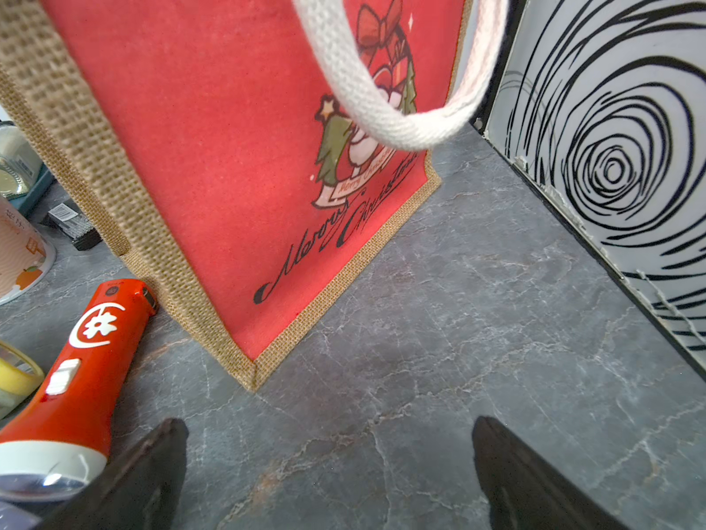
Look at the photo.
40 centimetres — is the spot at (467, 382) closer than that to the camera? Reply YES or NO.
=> YES
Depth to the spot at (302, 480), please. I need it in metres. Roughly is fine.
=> I'd estimate 0.15 metres.
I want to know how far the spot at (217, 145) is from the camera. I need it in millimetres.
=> Roughly 98 millimetres.
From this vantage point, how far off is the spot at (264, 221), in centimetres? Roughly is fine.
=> I'd say 13 centimetres.
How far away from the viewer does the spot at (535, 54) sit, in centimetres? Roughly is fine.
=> Around 36 centimetres.
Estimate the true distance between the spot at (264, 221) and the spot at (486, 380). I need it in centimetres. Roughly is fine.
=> It's about 16 centimetres.
